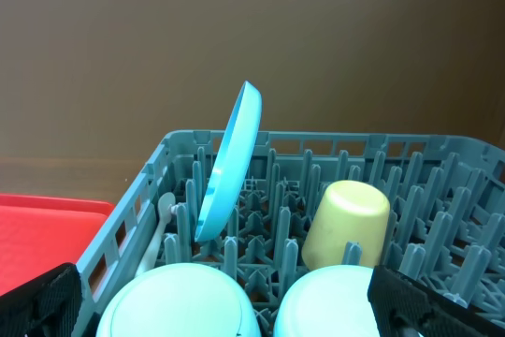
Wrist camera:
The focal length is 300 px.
Lateral offset, tool tip to the red tray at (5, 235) in m? Positive means right.
-0.301
Report the distance the red tray lies ahead of the fingertips along the gripper's heading. (in m)
0.259
